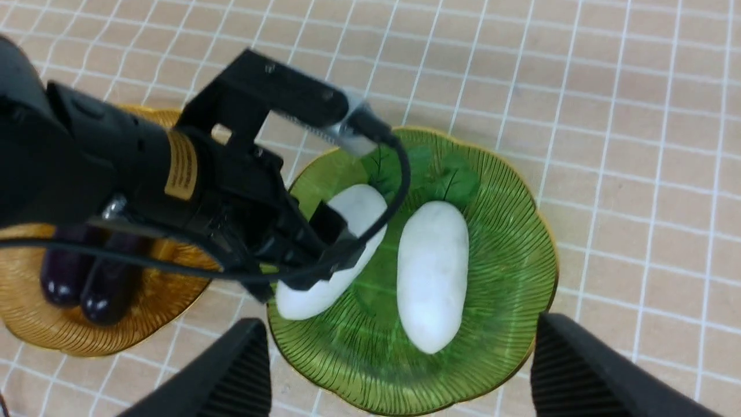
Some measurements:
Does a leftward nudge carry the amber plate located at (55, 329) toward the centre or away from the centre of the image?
away from the centre
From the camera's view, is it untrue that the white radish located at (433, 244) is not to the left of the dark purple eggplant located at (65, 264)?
no
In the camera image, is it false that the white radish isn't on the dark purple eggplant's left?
no
